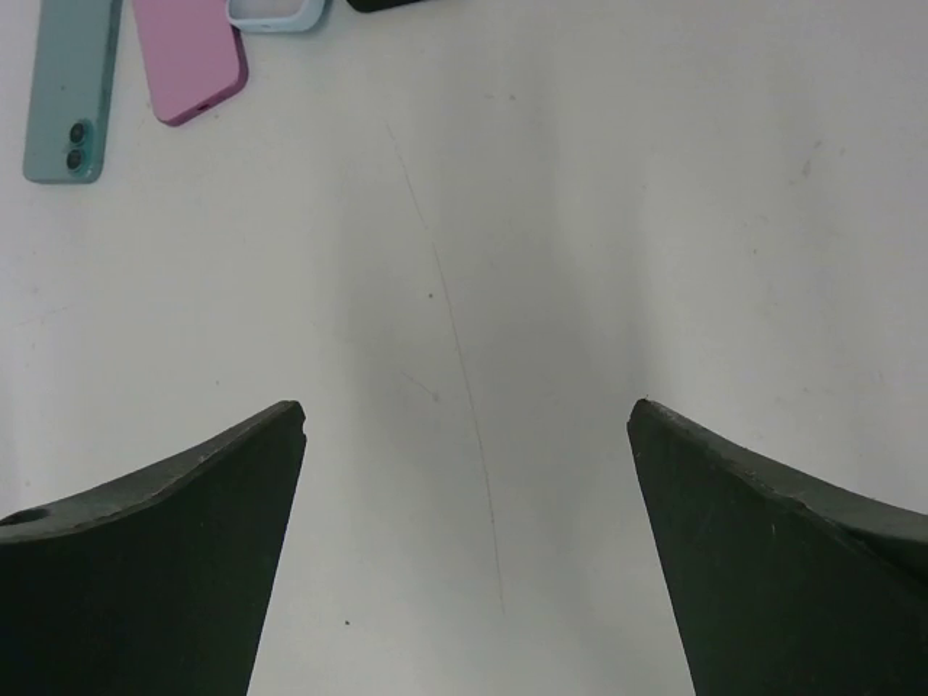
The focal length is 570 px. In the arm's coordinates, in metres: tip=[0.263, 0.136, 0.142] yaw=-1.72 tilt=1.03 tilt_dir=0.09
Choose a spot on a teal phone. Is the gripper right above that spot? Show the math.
Teal phone: at (79, 29)
Going straight down, the gripper lands at: (570, 411)
Error right in the image ≈ -0.335 m
Error up in the image ≈ 0.265 m
Image right, in the arm's axes = (cos(yaw), sin(yaw)) = (cos(-1.72), sin(-1.72)) = (-0.149, -0.989)
Image up, in the arm's axes = (-sin(yaw), cos(yaw)) = (0.989, -0.149)
Move = error right × image right + error up × image up = -0.335 × (-0.149, -0.989) + 0.265 × (0.989, -0.149) = (0.312, 0.292) m
New position = tip + move = (0.263, 0.136) + (0.312, 0.292) = (0.575, 0.428) m
Length of the move = √(0.312² + 0.292²) = 0.427 m
Lined up (within 0.02 m)? 0.427 ≥ 0.02, so no
